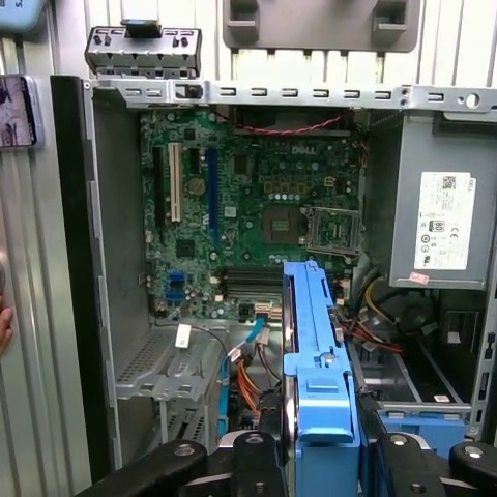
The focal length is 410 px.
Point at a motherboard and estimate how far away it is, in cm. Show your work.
Location: (240, 202)
Endpoints: (144, 216), (358, 212)
Size in the image = √((358 - 144)² + (216 - 212)²) = 214 px
Real size ≈ 24.3 cm
Distance from the camera = focal length × real size / size in the image = 410 × 24.3 / 214 = 46.6 cm
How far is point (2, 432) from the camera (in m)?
0.57
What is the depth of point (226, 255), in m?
0.48
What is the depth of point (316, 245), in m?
0.47
